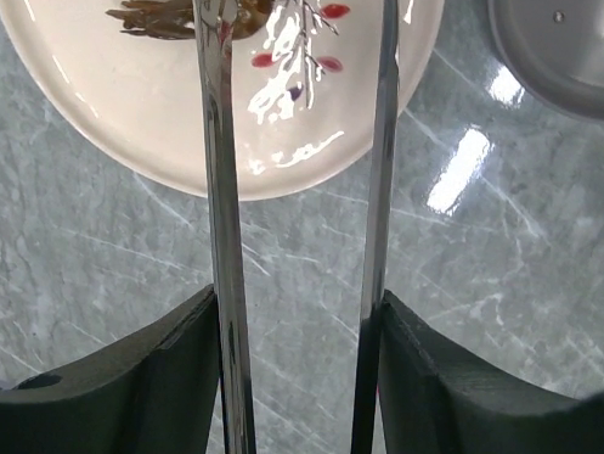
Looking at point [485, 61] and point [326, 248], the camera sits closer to point [485, 61].
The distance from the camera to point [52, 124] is 28.0 cm.
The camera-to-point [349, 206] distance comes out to 26.9 cm.
